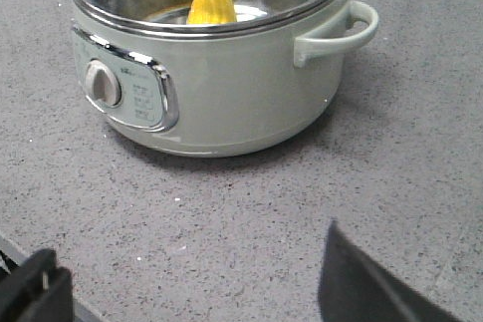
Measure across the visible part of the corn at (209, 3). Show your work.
True size ≈ 4.0 cm
Edge pixels: (191, 4), (232, 2)
Apparent size = √((232 − 191)² + (4 − 2)²) = 41 px
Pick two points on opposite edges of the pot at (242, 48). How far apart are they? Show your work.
True size ≈ 22.9 cm
Edge pixels: (74, 37), (371, 37)
Apparent size = 371 − 74 = 297 px
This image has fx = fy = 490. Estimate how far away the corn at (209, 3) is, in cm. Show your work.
Distance from the camera = focal length × true size ÷ apparent size = 490 × 4.0 ÷ 41 = 47.8 cm
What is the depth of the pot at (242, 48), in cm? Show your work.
Distance from the camera = focal length × true size ÷ apparent size = 490 × 22.9 ÷ 297 = 37.8 cm
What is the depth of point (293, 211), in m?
0.392
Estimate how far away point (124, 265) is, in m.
0.366
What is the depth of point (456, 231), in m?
0.367
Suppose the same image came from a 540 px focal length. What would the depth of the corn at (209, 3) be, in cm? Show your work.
Distance from the camera = focal length × true size ÷ apparent size = 540 × 4.0 ÷ 41 = 52.7 cm
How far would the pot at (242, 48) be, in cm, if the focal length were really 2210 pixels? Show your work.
Distance from the camera = focal length × true size ÷ apparent size = 2210 × 22.9 ÷ 297 = 170.4 cm
